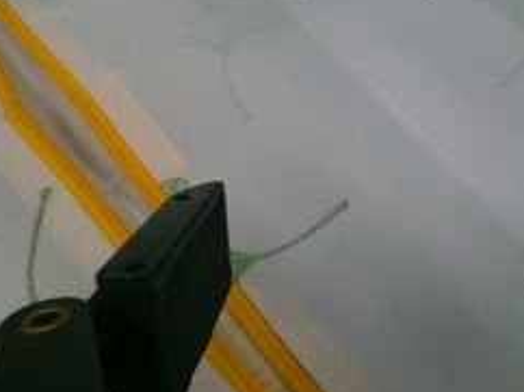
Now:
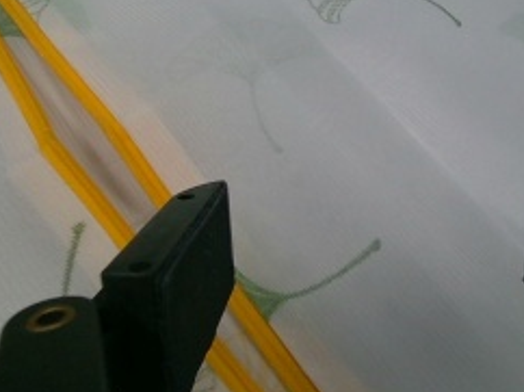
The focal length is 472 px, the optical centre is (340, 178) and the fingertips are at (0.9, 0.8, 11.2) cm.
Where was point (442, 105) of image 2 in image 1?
[414, 71]
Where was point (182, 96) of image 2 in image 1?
[152, 67]
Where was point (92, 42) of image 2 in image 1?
[61, 17]
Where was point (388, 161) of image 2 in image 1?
[360, 127]
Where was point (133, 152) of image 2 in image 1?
[100, 120]
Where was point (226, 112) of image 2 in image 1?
[196, 82]
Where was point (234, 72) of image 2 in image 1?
[206, 44]
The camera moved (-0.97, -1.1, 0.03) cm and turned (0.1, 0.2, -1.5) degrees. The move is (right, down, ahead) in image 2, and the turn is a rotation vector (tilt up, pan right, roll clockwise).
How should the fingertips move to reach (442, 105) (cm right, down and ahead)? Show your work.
Match in image 1: (414, 71)
Lens distortion: small
With the camera's turn undone = (414, 71) rotated by (-0.1, -0.2, 1.5) degrees = (415, 74)
Parallax in y = 74 - 105 = -31 px
Pixels from centre = 74 - 178 = -104 px
Depth = (focal length * move down - pixels from centre * move ahead) / parallax = (472 * (-1.1) - (-104) * 0.03) / (-31) = (-519.2 - (-3.12)) / (-31) = -516.08 / (-31) = 16.6 cm
Right of the camera = (x - centre x) * depth / focal length = (442 - 340) * 16.6 / 472 = 3.6 cm
Down from the camera = (y - centre y) * depth / focal length = (105 - 178) * 16.6 / 472 = -2.6 cm
Offset = (right, down, depth) - fingertips = (3.6, -2.6, 16.6) - (0.9, 0.8, 11.2) = (2.7, -3.4, 5.4) cm
Would closing now pinch that exact spot? no
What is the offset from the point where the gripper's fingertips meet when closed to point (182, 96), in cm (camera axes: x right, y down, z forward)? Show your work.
Match in image 1: (152, 67)
Lens distortion: small
With the camera's turn undone = (152, 67) rotated by (-0.1, -0.2, 1.5) degrees = (153, 63)
Parallax in y = 63 - 96 = -33 px
Pixels from centre = 63 - 178 = -115 px
Depth = (focal length * move down - pixels from centre * move ahead) / parallax = (472 * (-1.1) - (-115) * 0.03) / (-33) = (-519.2 - (-3.45)) / (-33) = -515.75 / (-33) = 15.6 cm
Right of the camera = (x - centre x) * depth / focal length = (182 - 340) * 15.6 / 472 = -5.2 cm
Down from the camera = (y - centre y) * depth / focal length = (96 - 178) * 15.6 / 472 = -2.7 cm
Offset = (right, down, depth) - fingertips = (-5.2, -2.7, 15.6) - (0.9, 0.8, 11.2) = (-6.1, -3.5, 4.4) cm
Would closing now pinch that exact spot? no
